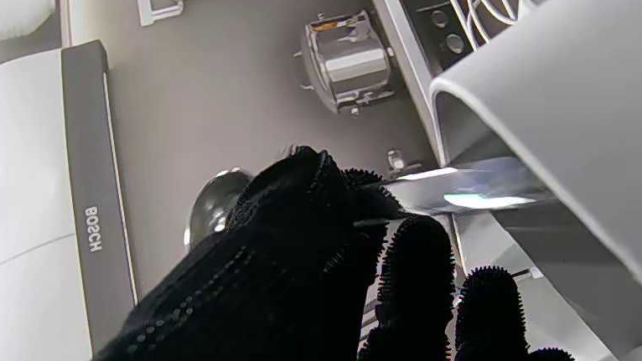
| depth at the point at [267, 140] | 0.531 meters |
| viewer distance to the point at [18, 292] | 0.506 meters |
| camera depth of the point at [402, 89] | 0.537 meters |
| the point at [238, 121]/the point at [47, 31] farther from lens | the point at [47, 31] |
